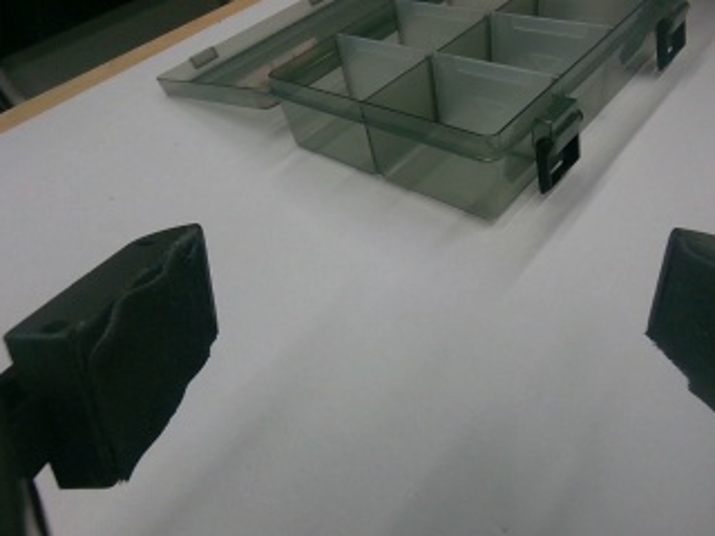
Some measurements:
### For this photo, is the point at 566,199 or the point at 231,438 closer to the camera? Reply in plain English.
Looking at the point at 566,199 and the point at 231,438, the camera sits closer to the point at 231,438.

### Find the distance between the box at 450,101 and the camera. Answer in cm. Reply in plain English.
From the viewpoint of this photo, the box at 450,101 is 22.5 centimetres away.

### Work out whether the point at 103,275 or the point at 479,88 is the more distant one. Reply in plain English.
Out of the point at 103,275 and the point at 479,88, the one further from the camera is the point at 479,88.

### Can you tell how far the point at 644,371 is from the camera? Answer in cm. Reply in plain English.
The point at 644,371 lies at roughly 14.1 centimetres from the camera.

